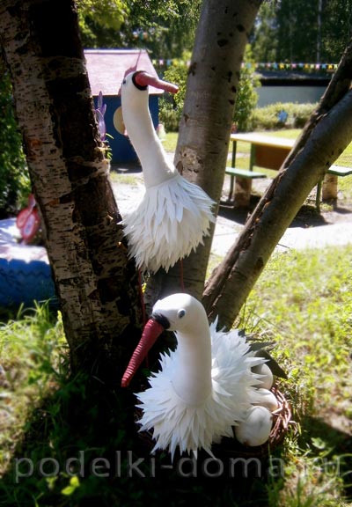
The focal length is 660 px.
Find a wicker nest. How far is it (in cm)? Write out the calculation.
Position in the image: (233, 443)
Edges: (143, 444), (288, 427)
Size in the image = √((288 − 143)² + (444 − 427)²) = 146 px
Physical size ≈ 42.9 cm
Distance from the camera = focal length × physical size ÷ size in the image = 660 × 42.9 ÷ 146 = 193.9 cm
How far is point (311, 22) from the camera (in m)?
2.426
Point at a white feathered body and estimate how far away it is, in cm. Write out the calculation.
Position in the image: (216, 403)
Edges: (153, 449), (252, 352)
Size in the image = √((252 − 153)² + (449 − 352)²) = 139 px
Physical size ≈ 39.4 cm
Distance from the camera = focal length × physical size ÷ size in the image = 660 × 39.4 ÷ 139 = 187.1 cm
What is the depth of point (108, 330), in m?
2.132
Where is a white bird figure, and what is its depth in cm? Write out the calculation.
Position in the image: (164, 188)
Edges: (137, 70), (174, 262)
Size in the image = √((174 − 137)² + (262 − 70)²) = 196 px
Physical size ≈ 58.0 cm
Distance from the camera = focal length × physical size ÷ size in the image = 660 × 58.0 ÷ 196 = 195.3 cm
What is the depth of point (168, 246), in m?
1.960
